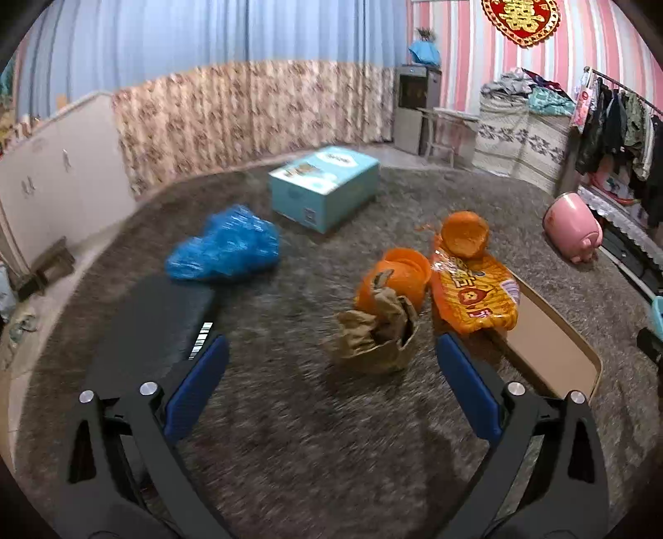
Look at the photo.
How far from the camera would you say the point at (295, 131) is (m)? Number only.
2.205
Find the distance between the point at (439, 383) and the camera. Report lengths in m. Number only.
0.125
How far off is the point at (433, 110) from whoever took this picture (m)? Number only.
1.983
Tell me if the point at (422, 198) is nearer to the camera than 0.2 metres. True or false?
false
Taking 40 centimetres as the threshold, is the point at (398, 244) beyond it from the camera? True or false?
false
